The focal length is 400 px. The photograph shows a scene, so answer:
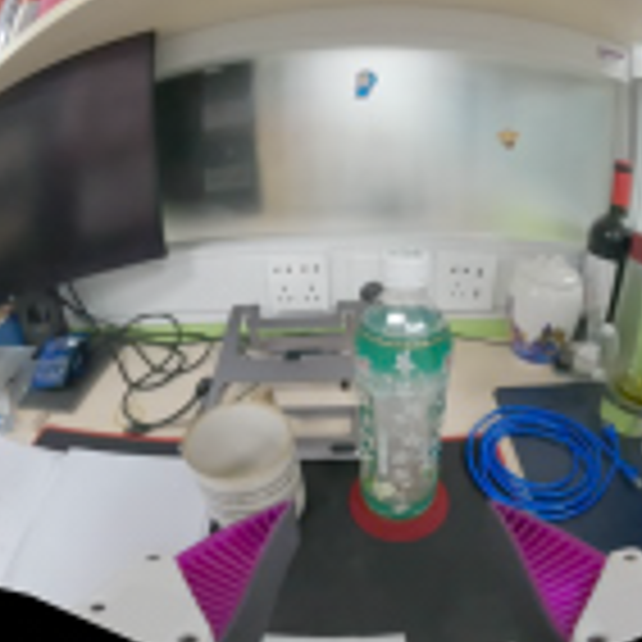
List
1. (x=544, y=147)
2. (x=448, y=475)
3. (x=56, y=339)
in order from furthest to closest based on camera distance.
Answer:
1. (x=56, y=339)
2. (x=544, y=147)
3. (x=448, y=475)

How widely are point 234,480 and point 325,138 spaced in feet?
1.386

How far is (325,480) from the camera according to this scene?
1.137 feet

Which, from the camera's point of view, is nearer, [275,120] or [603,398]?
[603,398]

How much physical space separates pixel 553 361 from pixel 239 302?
45.0cm

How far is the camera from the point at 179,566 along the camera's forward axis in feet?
0.300

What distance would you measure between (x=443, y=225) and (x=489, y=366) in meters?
0.202

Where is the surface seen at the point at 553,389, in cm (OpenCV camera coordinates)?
(28.2, 8.1, 42.4)

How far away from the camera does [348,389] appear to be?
472mm

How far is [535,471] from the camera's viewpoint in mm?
320

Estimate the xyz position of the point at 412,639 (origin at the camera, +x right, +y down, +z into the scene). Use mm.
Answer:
(53, 216, 201)

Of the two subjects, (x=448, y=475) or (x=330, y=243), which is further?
(x=330, y=243)

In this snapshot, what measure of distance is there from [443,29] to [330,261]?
34.9cm

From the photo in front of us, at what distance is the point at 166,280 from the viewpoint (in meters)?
0.572

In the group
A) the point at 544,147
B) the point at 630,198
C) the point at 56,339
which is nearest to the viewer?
the point at 630,198

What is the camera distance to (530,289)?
0.421m

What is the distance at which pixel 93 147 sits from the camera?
0.411m

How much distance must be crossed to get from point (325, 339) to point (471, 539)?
308mm

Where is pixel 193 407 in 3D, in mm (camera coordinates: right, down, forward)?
(-157, 101, 459)

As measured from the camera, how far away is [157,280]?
574 millimetres

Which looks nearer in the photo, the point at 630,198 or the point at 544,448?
the point at 544,448

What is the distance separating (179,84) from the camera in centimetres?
45.7

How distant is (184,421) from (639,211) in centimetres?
66.3
